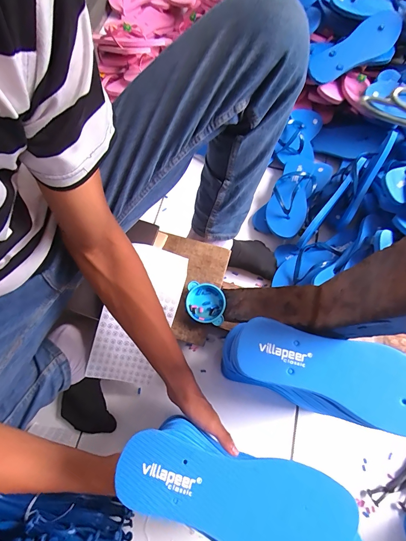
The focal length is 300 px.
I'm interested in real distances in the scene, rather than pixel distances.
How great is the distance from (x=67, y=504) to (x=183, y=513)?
273mm

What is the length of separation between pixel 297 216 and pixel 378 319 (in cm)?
45.8

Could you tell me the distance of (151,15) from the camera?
0.95m

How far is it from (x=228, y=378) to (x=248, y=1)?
0.58 meters

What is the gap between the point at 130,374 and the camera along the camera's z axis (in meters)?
0.56

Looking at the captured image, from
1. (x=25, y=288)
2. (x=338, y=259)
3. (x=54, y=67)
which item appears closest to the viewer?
(x=54, y=67)

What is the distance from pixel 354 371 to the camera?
1.139 ft

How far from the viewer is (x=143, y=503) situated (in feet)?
0.98

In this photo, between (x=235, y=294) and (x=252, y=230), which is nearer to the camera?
(x=235, y=294)

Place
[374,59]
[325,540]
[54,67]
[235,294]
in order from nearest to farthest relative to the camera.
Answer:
1. [54,67]
2. [325,540]
3. [235,294]
4. [374,59]

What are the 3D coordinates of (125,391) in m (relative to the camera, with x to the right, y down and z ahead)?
(-0.153, 0.238, 0.588)

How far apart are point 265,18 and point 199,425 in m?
0.50

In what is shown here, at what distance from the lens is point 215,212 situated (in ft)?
1.75

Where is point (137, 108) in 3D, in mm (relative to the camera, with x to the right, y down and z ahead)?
(-79, -196, 361)

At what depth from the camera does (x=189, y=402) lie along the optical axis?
439 mm

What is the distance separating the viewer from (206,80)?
328 millimetres

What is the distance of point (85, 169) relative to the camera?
27.8 cm

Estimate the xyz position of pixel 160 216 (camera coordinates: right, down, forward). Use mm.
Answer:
(-105, -134, 744)

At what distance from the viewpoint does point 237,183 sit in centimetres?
48.3

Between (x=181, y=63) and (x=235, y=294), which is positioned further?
(x=235, y=294)

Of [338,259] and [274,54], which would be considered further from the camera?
[338,259]

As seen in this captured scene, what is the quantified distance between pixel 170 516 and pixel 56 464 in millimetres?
172

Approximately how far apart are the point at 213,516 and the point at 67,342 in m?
0.35
